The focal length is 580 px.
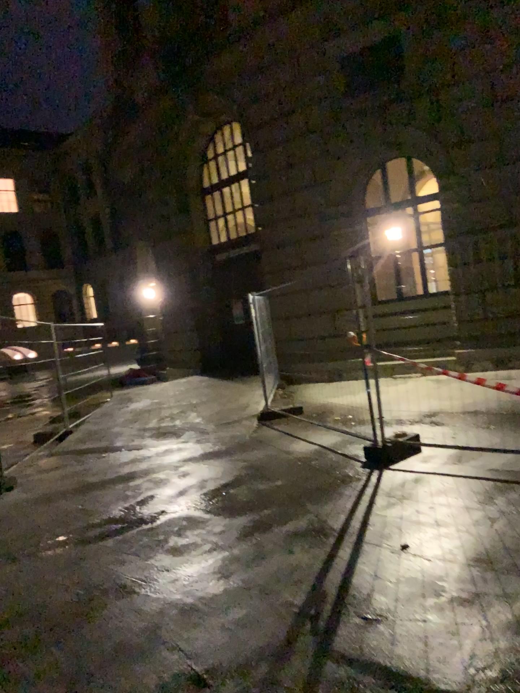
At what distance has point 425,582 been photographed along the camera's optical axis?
3031mm

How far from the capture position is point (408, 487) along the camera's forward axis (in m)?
4.57

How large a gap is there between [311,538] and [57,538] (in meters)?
2.00

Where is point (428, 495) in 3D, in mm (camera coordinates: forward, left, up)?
(4340, -1270, -1176)

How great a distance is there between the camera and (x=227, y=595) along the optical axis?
10.2 ft

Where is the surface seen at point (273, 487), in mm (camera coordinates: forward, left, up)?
(4988, -128, -1281)

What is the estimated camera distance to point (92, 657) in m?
2.69

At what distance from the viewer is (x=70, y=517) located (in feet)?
16.2

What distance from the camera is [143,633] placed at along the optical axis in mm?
2846

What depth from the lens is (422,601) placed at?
284 centimetres

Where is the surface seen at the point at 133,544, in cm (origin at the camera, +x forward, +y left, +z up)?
(408, 89, -145)

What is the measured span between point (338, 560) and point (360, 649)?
923mm

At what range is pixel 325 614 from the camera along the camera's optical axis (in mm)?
2820

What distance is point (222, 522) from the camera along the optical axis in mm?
4281
